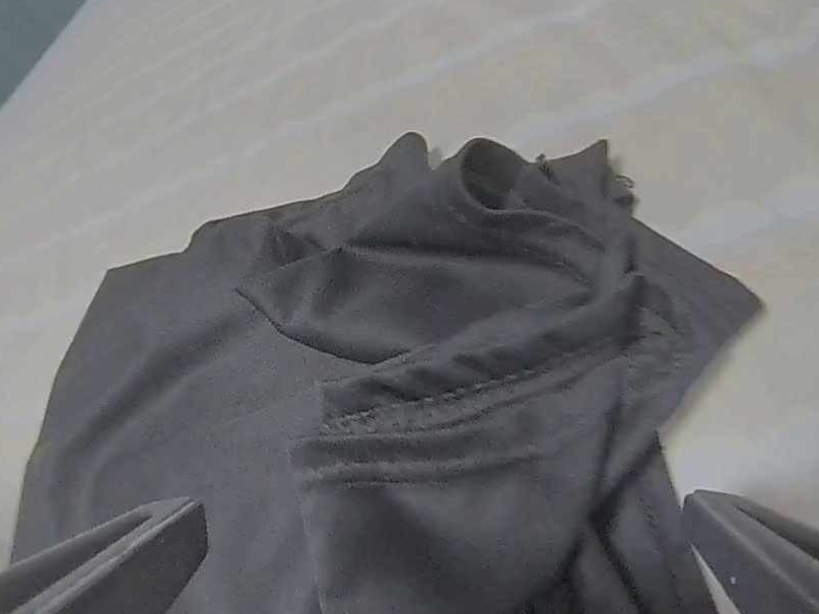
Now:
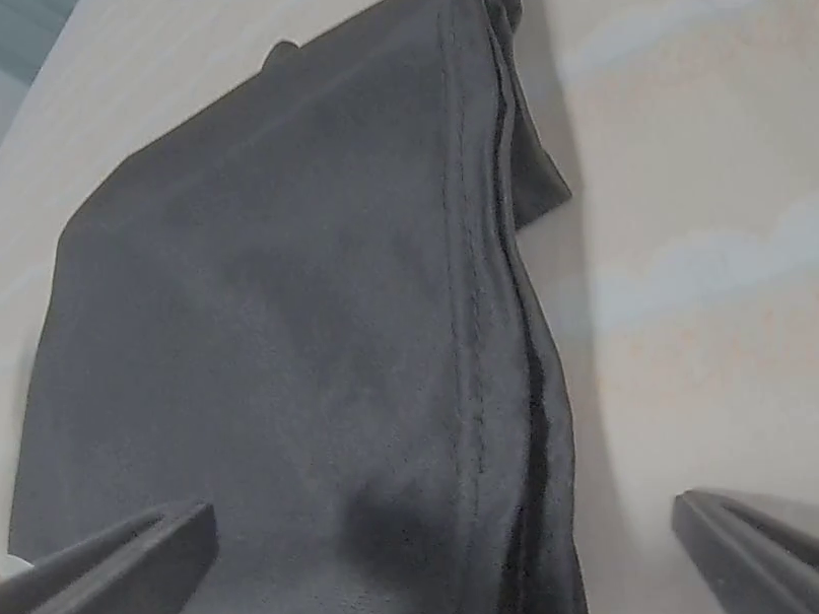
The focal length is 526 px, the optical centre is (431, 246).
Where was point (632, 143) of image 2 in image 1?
out of view
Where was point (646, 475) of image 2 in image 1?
out of view
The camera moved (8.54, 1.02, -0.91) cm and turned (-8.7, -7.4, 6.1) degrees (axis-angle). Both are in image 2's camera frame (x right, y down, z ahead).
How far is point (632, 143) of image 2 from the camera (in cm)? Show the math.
Match in image 1: out of view, so can't triangulate
Depth by eye ≈ 13.0 cm
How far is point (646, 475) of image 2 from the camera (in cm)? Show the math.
Match in image 1: out of view, so can't triangulate
Depth by eye ≈ 9.8 cm
